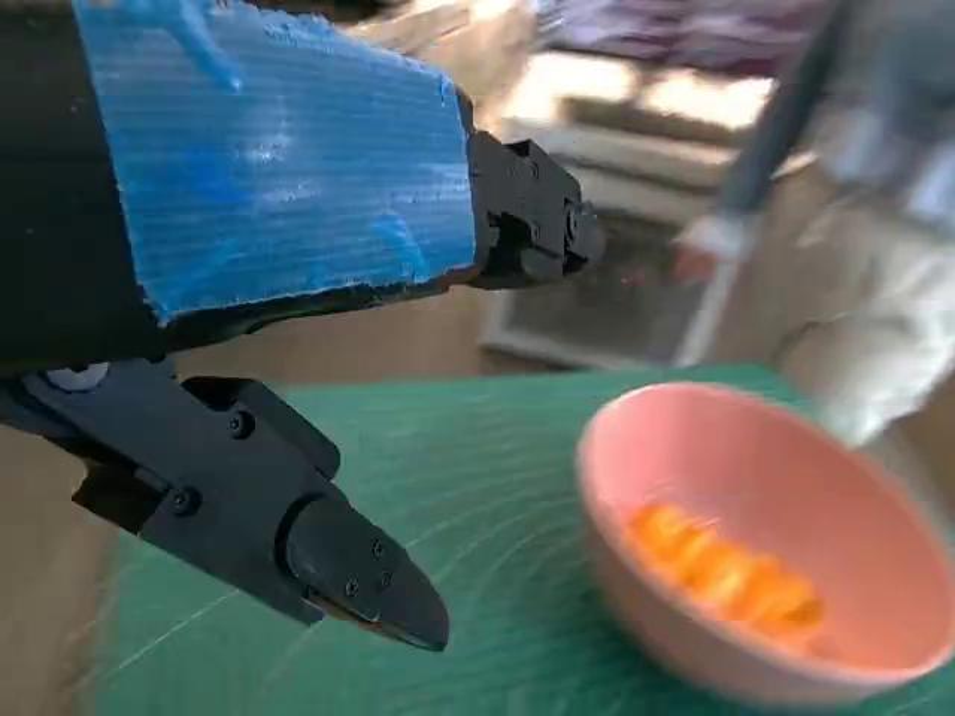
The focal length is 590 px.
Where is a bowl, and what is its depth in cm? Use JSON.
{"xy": [714, 451], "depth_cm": 39.7}
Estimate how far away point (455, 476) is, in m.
0.411
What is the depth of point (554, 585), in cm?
35.3
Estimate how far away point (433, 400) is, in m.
0.475
